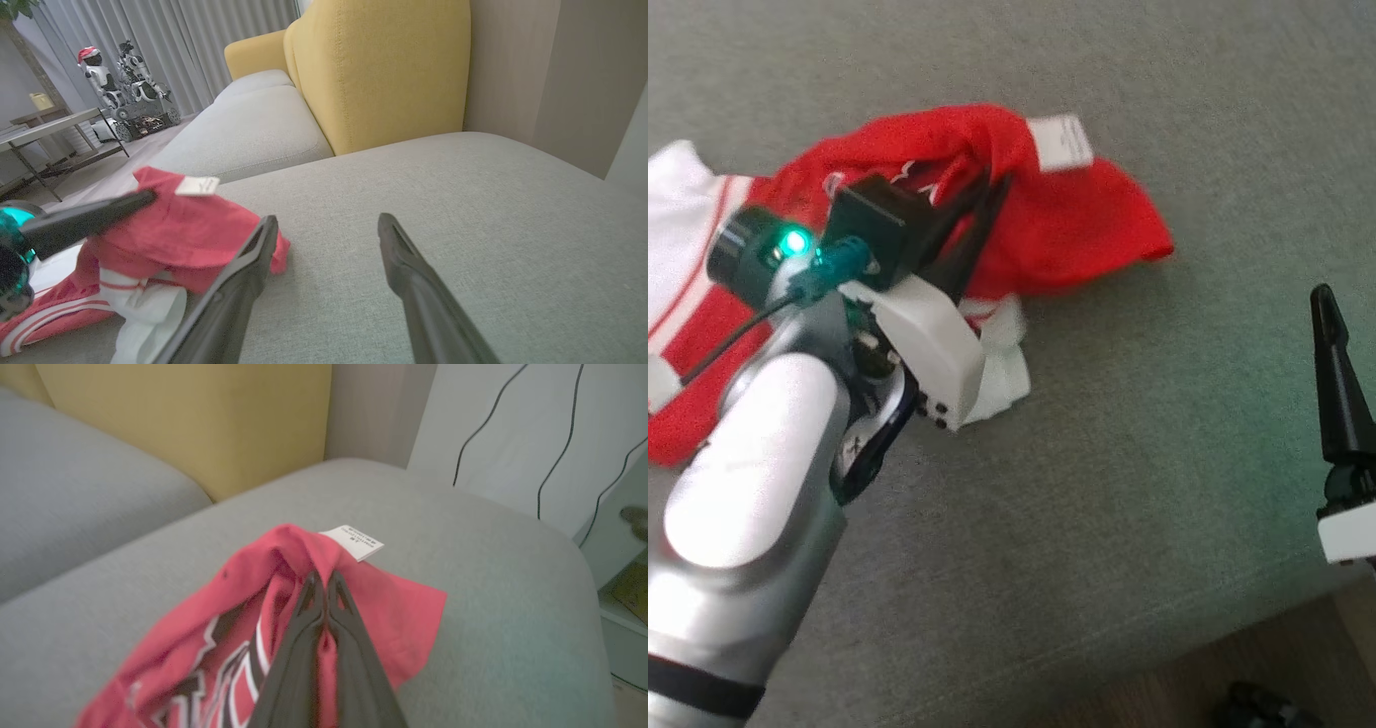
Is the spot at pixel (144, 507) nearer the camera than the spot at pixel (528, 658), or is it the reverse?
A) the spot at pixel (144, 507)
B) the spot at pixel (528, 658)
B) the spot at pixel (528, 658)
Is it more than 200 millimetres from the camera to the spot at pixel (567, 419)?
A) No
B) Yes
B) Yes
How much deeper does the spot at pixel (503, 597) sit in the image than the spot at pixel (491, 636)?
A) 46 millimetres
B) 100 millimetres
A) 46 millimetres
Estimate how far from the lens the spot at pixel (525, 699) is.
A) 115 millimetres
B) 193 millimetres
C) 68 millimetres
B) 193 millimetres
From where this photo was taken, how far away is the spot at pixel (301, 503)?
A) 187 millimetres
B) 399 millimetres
B) 399 millimetres
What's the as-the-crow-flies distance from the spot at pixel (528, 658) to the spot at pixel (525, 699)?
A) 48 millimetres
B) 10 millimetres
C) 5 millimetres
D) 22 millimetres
A) 48 millimetres
